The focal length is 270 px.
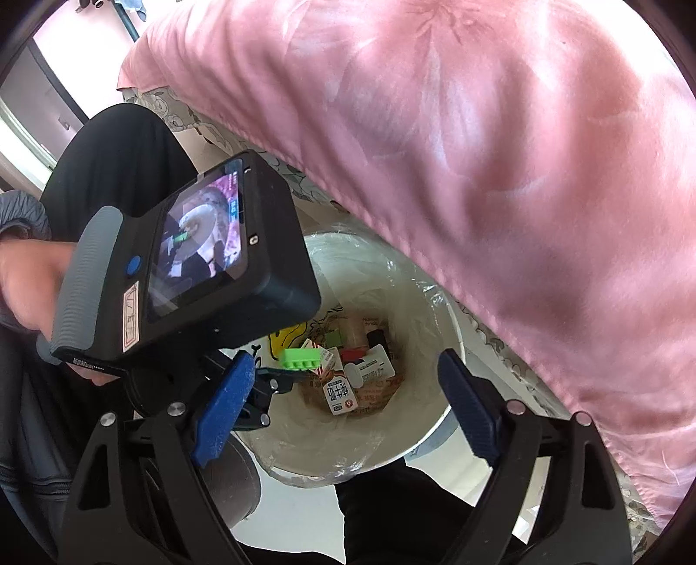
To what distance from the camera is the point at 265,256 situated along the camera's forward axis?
2.91 inches

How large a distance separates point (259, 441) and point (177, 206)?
0.733 ft

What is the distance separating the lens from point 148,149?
193mm

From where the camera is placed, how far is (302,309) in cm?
8.4

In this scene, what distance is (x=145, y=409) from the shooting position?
8.0 cm

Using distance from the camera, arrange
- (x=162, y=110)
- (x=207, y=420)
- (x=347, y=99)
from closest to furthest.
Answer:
1. (x=207, y=420)
2. (x=347, y=99)
3. (x=162, y=110)

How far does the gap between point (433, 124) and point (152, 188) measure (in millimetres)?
261

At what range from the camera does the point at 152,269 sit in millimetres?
82

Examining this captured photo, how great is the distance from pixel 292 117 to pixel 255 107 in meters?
0.038

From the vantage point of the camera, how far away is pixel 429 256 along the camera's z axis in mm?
138

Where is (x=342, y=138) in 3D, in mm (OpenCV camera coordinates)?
(-1, -72, 118)

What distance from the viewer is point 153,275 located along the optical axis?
0.262 ft

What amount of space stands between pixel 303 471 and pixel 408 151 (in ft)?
0.826

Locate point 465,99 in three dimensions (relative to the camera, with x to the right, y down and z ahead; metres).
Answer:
(0.040, -0.063, 0.067)

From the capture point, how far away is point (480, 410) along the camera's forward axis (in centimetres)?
7.3

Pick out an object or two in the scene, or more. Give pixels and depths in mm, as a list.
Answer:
- bin [448, 314]: 234 mm

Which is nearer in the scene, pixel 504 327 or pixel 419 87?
pixel 419 87

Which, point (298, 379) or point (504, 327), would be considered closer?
point (504, 327)
